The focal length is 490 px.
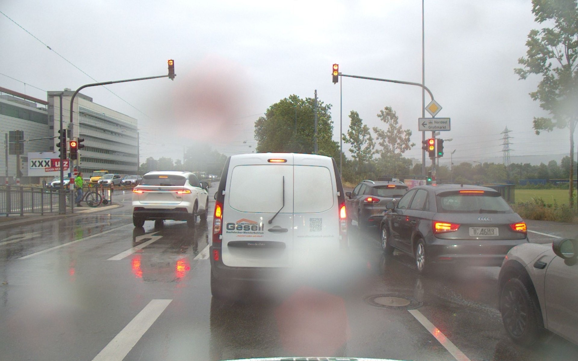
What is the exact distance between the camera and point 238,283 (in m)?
5.64

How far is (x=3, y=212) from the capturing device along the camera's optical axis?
14806mm

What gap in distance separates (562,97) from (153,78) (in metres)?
17.1

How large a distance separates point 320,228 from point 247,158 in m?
1.18

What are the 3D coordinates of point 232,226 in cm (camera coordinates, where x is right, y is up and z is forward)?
(-72, -55, 573)

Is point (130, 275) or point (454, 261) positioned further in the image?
point (130, 275)

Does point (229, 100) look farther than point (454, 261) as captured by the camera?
No

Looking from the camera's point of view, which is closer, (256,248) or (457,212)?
(256,248)

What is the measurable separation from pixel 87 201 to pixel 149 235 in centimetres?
1220

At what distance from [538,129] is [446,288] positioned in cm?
1286

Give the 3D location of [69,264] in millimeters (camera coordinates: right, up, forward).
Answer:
(-10349, -3852, 22450)

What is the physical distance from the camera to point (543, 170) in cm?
2166

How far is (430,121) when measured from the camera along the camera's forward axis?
23.1m

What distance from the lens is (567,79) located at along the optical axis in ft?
53.4

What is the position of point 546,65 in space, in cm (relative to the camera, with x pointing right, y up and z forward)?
(881, 374, 1693)

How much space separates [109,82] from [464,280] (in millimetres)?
20051

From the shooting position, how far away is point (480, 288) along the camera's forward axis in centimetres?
713

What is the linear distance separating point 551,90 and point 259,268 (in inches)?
587

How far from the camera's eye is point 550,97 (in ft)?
55.8

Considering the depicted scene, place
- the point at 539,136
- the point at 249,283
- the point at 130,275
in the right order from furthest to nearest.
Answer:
the point at 539,136 > the point at 130,275 > the point at 249,283

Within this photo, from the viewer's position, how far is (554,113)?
55.3 ft

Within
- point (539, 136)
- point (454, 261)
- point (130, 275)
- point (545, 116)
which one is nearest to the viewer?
point (454, 261)

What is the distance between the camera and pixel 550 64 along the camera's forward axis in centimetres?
1682
